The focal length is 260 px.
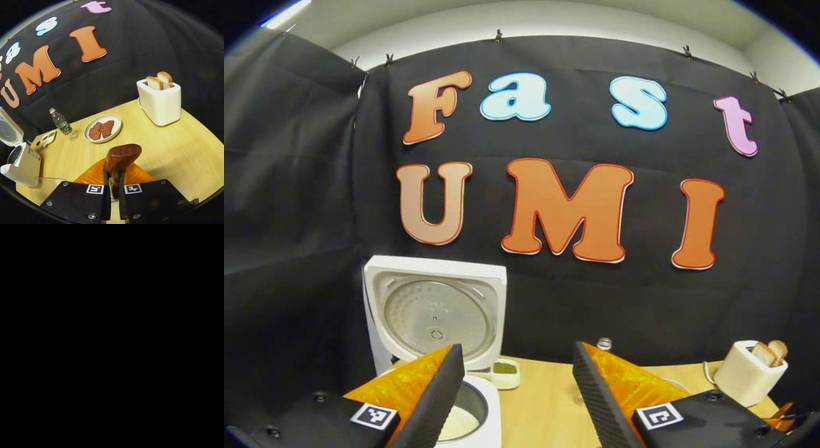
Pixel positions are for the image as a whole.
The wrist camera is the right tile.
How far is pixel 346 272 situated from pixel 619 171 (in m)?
1.047

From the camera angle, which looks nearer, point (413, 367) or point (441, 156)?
point (413, 367)

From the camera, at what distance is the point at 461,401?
0.386 metres

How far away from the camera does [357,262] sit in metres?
0.887

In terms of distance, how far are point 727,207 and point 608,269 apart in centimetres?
42.7

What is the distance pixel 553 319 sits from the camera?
0.710m

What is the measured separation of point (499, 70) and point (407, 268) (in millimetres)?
807

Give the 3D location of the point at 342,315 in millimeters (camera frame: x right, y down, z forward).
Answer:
(-730, 402, 765)

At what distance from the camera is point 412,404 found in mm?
70

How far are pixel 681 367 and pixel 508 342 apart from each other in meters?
0.604

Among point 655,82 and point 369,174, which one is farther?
point 369,174

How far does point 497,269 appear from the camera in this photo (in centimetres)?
37.7

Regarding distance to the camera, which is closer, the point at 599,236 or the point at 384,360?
the point at 599,236

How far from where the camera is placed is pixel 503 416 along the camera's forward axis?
16.17 inches

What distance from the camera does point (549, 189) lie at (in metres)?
0.689

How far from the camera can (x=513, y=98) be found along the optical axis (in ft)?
2.401

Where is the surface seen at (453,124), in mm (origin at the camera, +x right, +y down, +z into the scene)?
(-232, -394, 791)

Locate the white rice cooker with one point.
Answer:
(452,441)
